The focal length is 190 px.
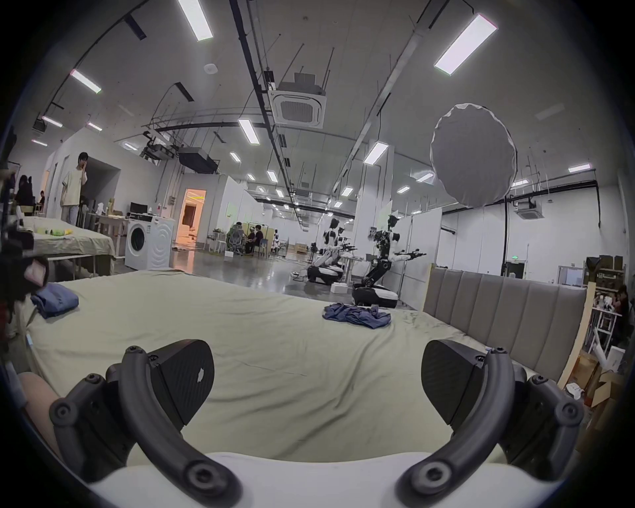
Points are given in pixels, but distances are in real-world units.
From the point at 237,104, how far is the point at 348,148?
15.117 feet

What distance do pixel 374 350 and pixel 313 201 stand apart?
8495 mm

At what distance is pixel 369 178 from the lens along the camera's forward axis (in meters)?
6.468

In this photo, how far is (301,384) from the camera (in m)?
0.371

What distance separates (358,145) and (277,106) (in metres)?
3.239

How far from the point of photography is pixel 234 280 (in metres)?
3.262

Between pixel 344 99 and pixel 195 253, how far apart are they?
6.570m

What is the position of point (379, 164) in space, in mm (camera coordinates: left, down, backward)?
(-2354, -3410, -6408)

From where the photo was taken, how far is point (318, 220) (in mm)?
8364

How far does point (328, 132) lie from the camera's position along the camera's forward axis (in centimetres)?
618.0

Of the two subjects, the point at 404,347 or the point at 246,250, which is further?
the point at 246,250

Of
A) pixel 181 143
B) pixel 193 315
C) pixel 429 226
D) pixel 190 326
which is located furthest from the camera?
pixel 181 143

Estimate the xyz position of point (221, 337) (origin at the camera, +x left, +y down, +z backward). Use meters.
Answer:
(0.292, 0.254, -0.492)

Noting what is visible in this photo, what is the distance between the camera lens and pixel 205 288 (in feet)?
2.991

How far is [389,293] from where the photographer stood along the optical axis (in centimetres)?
273.8

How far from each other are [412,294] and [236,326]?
10.683 feet

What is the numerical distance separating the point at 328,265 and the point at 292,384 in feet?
14.838

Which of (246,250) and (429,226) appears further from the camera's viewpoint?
(246,250)

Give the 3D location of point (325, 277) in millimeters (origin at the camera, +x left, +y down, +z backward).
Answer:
(-199, 532, -4309)

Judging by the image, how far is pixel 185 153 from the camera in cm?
503.5

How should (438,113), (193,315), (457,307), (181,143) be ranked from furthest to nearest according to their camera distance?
(181,143), (438,113), (457,307), (193,315)

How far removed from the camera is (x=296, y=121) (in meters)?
3.250
